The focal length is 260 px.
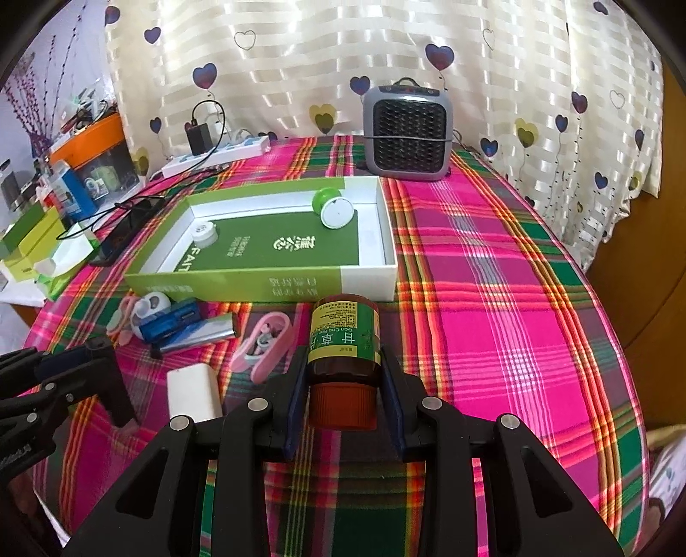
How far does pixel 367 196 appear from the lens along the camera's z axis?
281mm

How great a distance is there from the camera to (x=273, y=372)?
0.160 meters

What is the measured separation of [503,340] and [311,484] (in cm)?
15.7

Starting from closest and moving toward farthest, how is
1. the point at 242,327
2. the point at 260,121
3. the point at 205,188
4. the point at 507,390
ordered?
1. the point at 507,390
2. the point at 242,327
3. the point at 205,188
4. the point at 260,121

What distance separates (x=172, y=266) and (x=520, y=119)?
29.01 inches

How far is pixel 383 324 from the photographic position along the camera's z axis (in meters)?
0.180

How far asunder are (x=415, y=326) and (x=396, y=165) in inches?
9.12

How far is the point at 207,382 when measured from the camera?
13.5 cm

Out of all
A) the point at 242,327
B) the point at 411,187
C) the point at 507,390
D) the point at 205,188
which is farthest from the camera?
the point at 205,188

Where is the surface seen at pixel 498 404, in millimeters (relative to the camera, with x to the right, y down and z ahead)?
(98, 73, 131)

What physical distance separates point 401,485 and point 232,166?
52.8cm

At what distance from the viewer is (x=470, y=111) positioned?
1.386 ft

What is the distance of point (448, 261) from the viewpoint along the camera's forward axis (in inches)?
8.63

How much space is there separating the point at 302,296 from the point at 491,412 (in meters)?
0.152

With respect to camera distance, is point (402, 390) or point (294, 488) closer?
point (402, 390)

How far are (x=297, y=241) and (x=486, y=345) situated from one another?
0.186 meters

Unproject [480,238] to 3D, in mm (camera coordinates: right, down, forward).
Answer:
(143, -50, 241)

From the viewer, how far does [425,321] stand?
17.9 cm

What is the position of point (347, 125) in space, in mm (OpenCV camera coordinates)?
(14, -358, 506)

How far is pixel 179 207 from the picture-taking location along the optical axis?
0.876 ft

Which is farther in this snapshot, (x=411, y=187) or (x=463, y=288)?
(x=411, y=187)

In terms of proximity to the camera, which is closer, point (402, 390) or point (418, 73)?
point (402, 390)

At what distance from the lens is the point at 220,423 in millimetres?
72
